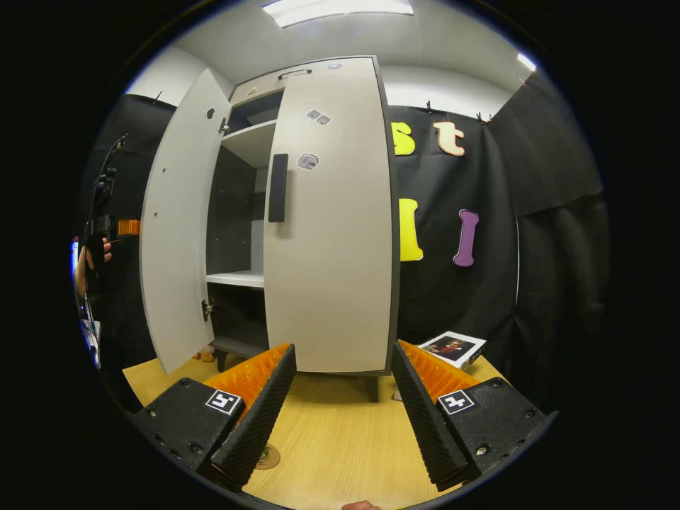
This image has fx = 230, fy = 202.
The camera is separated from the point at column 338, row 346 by 35.2 cm.
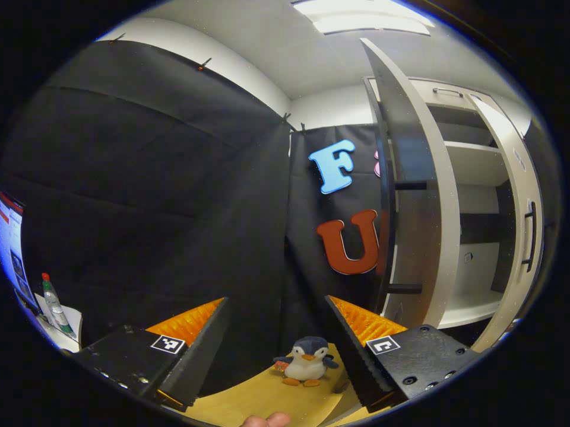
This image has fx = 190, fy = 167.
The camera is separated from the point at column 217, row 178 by 65.1 cm.
